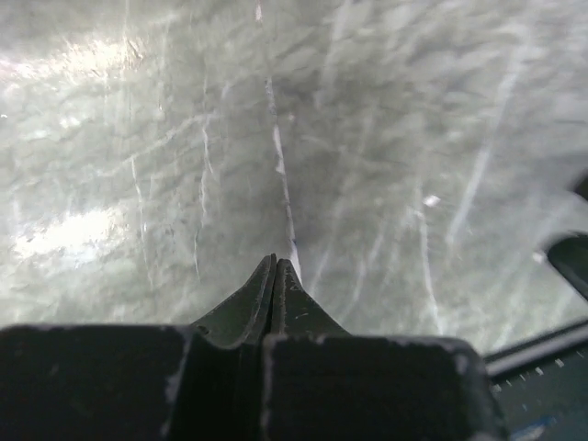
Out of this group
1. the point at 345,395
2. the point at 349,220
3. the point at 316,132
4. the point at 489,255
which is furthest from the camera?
the point at 489,255

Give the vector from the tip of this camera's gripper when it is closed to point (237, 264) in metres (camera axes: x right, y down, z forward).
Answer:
(-0.023, 0.004, 0.039)

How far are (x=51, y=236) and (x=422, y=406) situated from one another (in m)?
0.175

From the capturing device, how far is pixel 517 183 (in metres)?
0.223

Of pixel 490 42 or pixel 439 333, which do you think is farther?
pixel 439 333

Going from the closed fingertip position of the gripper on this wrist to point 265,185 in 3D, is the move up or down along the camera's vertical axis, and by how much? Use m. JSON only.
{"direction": "up", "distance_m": 0.036}

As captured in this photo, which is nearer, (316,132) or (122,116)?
(122,116)

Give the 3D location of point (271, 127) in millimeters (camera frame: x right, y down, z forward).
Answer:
(-10, -45, 170)

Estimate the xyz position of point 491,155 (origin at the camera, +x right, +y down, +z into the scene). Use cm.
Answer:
(11.7, -4.0, 21.0)

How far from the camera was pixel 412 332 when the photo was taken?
23.9 centimetres

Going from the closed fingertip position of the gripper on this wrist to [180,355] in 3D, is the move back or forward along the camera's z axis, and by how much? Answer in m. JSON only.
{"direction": "back", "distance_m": 0.115}

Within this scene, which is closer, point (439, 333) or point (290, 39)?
point (290, 39)

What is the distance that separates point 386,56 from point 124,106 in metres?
0.123

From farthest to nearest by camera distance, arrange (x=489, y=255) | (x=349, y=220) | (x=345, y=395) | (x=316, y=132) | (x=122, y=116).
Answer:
(x=489, y=255)
(x=349, y=220)
(x=316, y=132)
(x=122, y=116)
(x=345, y=395)

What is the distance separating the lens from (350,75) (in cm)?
17.2

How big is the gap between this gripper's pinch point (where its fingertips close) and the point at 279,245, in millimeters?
42

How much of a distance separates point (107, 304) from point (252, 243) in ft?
0.253

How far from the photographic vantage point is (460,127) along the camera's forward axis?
0.650ft

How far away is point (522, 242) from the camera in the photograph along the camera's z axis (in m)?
0.240

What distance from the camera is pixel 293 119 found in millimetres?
171

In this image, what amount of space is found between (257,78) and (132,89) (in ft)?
0.175

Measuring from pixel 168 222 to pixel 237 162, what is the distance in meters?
0.044

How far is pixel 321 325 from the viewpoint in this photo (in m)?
0.080

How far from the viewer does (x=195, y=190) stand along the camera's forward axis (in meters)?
0.169

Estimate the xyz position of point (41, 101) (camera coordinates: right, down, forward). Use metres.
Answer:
(-0.100, -0.048, 0.141)

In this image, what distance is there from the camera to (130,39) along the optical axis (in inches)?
5.62

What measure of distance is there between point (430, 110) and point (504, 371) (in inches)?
8.87
